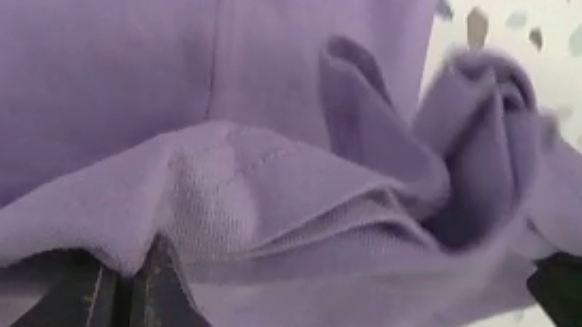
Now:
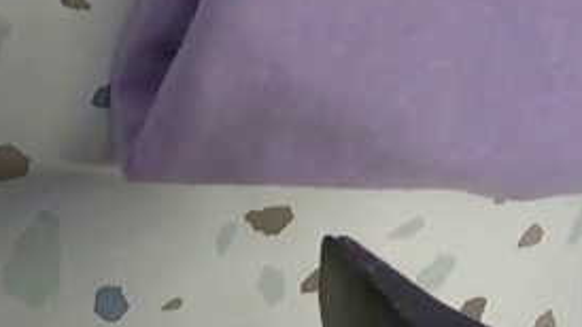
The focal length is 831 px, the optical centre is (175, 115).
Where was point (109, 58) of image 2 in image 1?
out of view
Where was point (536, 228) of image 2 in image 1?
hidden
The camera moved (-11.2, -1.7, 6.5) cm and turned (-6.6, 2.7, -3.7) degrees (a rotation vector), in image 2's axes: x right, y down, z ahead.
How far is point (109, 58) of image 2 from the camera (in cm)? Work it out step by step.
Match in image 1: out of view, so can't triangulate
Estimated depth ~ 16.0 cm
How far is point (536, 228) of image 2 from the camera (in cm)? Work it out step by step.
Match in image 1: hidden, so can't triangulate
Estimated depth ~ 24.2 cm
